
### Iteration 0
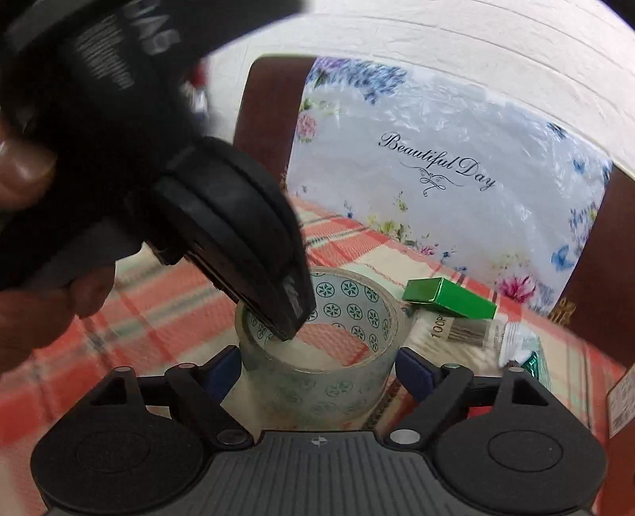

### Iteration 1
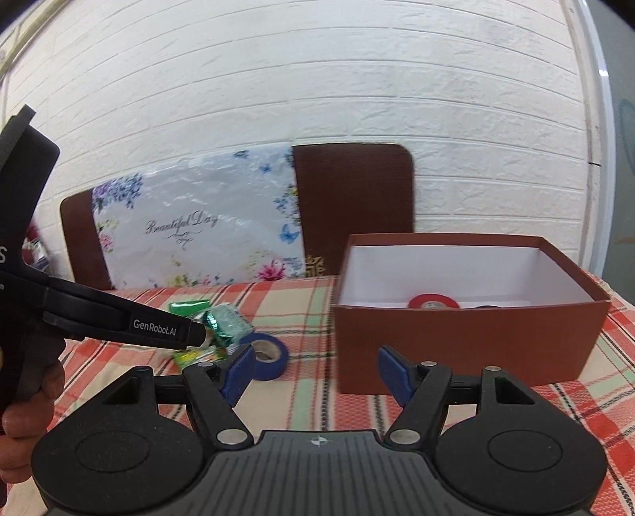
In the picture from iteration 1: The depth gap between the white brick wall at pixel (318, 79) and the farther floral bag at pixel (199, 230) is 0.089 m.
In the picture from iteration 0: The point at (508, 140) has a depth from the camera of 0.289 m.
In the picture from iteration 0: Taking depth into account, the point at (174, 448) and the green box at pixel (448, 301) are 0.193 m apart.
